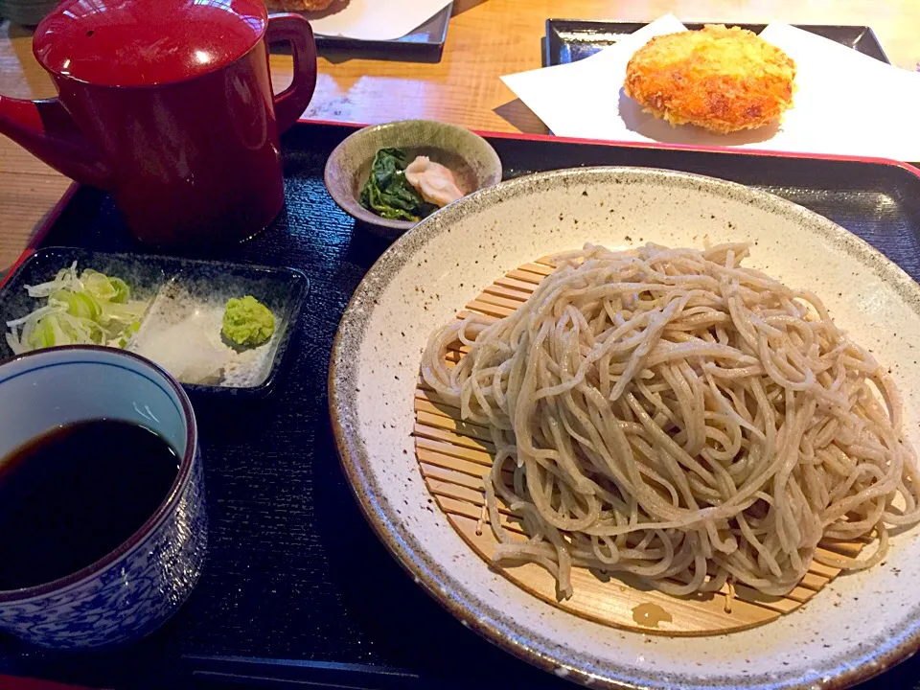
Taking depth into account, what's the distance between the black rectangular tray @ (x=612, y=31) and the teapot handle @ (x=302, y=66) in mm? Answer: 280 millimetres.
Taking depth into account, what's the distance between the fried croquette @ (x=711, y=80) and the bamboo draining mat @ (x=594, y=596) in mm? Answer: 347 millimetres.
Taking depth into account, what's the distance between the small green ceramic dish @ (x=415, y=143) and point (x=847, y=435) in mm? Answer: 260 millimetres.
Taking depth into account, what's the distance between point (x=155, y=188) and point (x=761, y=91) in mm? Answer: 353 millimetres.
